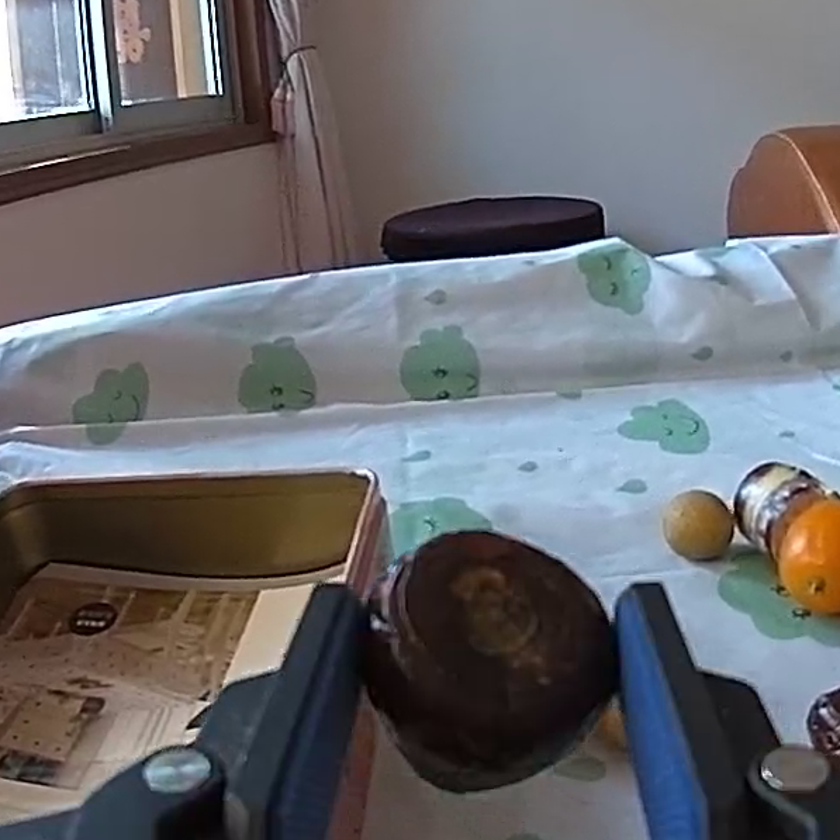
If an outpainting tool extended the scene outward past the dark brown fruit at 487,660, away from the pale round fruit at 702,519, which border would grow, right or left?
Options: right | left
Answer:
left
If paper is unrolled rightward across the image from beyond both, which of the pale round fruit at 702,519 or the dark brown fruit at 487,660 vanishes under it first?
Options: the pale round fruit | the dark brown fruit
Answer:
the dark brown fruit
